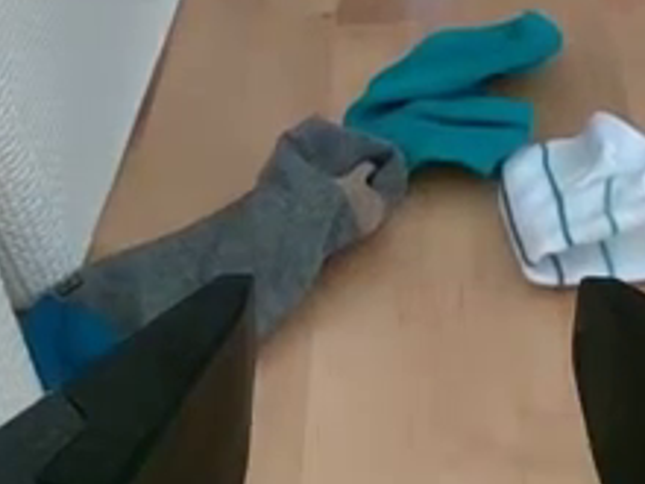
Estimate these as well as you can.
> I need the depth offset of the point at <347, 177> relative to the point at <476, 426>, please.
a) 2.8 inches
b) 1.8 inches
a
> How far away from the viewer does the point at <408, 244> sit?
a) 16.8 inches
b) 10.1 inches
a
> distance camera the point at <168, 368>
a) 3.2 inches
b) 4.9 inches
c) 2.1 inches
d) 7.6 inches
a
> Estimate the distance from the camera to the point at <10, 467>.
a) 5.4 inches
b) 2.5 inches
b
> Depth reading at the point at <171, 376>?
a) 15.0 inches
b) 3.1 inches
c) 32.8 inches
d) 6.8 inches
b
